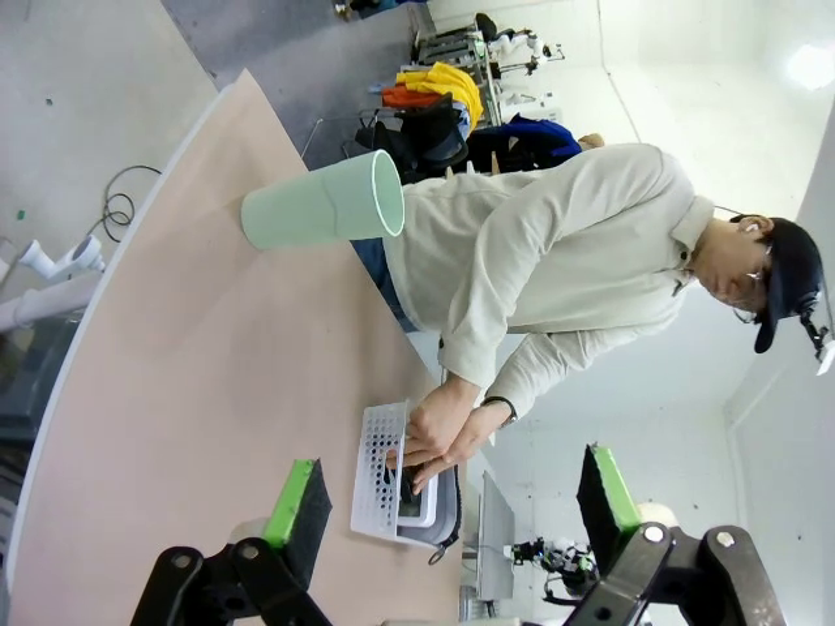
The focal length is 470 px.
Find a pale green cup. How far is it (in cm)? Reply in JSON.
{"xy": [346, 201], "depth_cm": 42.6}
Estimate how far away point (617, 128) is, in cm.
399.4
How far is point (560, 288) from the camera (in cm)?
85.6
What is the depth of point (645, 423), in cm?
349.0
